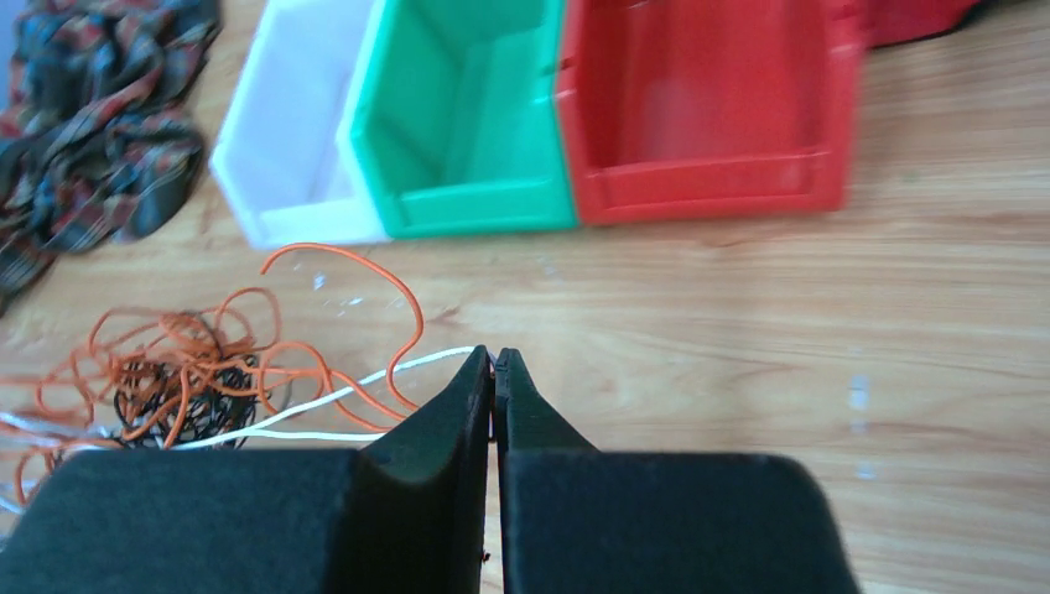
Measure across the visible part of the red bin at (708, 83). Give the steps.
Physical span ≈ 11.9 cm
Opposite edges: (559, 112), (853, 112)
Apparent span = 853 - 559 = 294 px
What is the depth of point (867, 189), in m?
0.249
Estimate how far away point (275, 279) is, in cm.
40.1
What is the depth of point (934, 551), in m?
0.197
